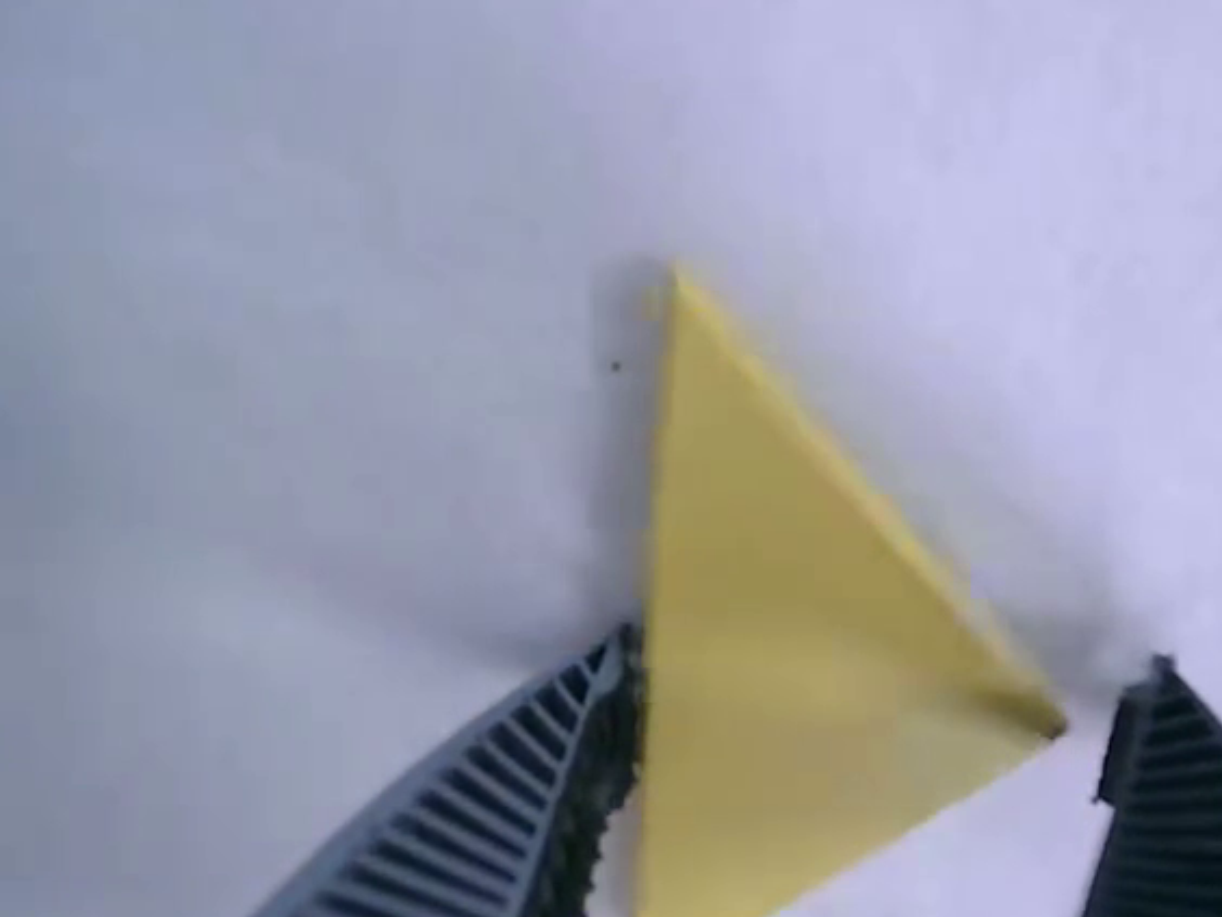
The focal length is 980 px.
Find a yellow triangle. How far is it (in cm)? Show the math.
Position in the image: (835, 694)
Endpoints: (648, 634), (1005, 647)
Size in the image = sqrt((1005 - 648)^2 + (647 - 634)^2) = 357 px
Physical size: about 4.3 cm
Depth = focal length * physical size / size in the image = 980 * 4.3 / 357 = 11.8 cm
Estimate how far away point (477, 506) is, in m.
0.113
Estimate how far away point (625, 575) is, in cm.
11.7
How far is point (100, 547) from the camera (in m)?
0.116
